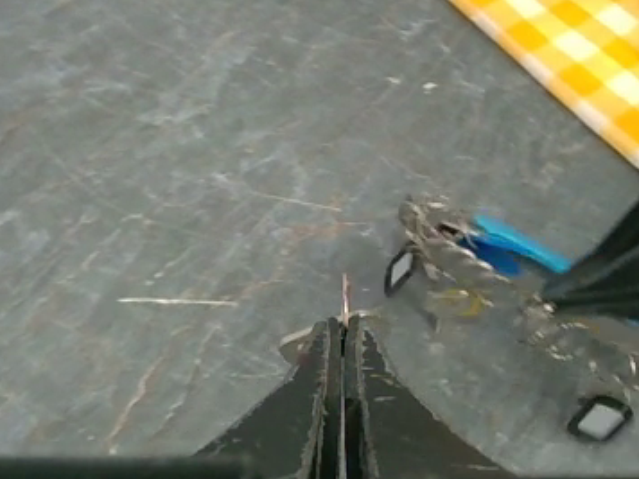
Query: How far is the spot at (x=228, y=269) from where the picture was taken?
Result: Its depth is about 42.0 cm.
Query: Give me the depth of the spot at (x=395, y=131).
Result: 47.2 cm or so.
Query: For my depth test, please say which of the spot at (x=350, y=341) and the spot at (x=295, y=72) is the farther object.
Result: The spot at (x=295, y=72) sits farther back.
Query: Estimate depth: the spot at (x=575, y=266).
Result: The depth is 29.5 cm.
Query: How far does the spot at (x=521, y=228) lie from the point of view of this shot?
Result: 43.4 cm, roughly.
